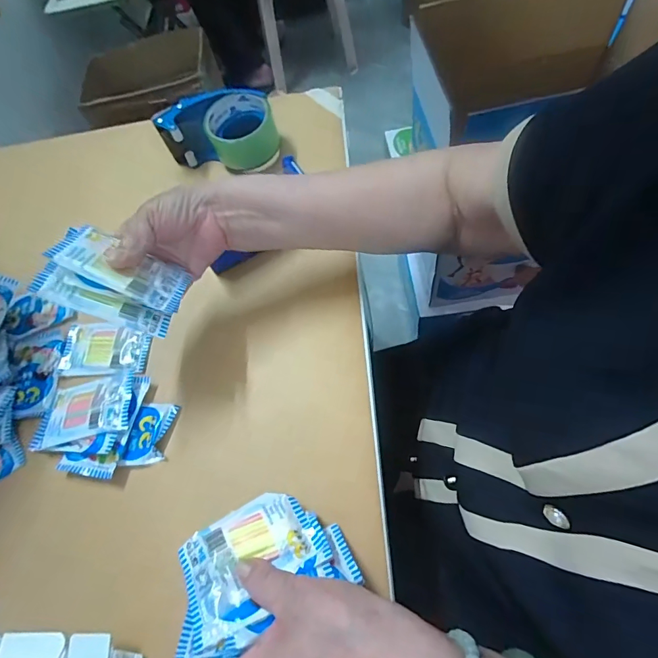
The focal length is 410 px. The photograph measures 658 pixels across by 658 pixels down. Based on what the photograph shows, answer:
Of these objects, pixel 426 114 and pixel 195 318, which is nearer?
pixel 195 318

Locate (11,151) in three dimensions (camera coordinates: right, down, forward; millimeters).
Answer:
(-509, -284, 651)

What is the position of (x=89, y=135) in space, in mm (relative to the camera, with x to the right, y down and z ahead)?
(-388, -313, 658)

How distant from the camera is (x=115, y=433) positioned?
1.323 feet

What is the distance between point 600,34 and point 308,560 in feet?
2.692

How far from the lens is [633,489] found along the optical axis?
8.12 inches

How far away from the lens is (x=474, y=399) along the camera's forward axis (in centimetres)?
40.5

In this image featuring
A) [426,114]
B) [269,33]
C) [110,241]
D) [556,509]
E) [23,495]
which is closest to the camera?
[556,509]

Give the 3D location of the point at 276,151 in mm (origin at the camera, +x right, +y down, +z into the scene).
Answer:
(-73, -249, 568)

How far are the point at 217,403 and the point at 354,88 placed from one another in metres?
1.803

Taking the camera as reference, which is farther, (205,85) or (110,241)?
(205,85)

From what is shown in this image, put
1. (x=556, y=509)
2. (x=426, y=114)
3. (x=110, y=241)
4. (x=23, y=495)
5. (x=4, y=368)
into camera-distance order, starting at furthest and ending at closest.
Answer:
(x=426, y=114)
(x=4, y=368)
(x=23, y=495)
(x=110, y=241)
(x=556, y=509)

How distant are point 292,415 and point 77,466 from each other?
21.3 cm

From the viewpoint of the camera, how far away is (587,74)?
2.207 ft

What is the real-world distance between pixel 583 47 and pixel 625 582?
2.478 ft

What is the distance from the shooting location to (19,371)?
1.530 ft

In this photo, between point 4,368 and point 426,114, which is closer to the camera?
point 4,368

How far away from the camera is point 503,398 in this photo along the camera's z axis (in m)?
0.350

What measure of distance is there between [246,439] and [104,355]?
19.9 centimetres

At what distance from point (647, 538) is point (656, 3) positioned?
743mm

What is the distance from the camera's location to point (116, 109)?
117.7 cm

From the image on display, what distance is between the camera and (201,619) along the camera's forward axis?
0.944 ft

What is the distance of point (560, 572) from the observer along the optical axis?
25.4 cm
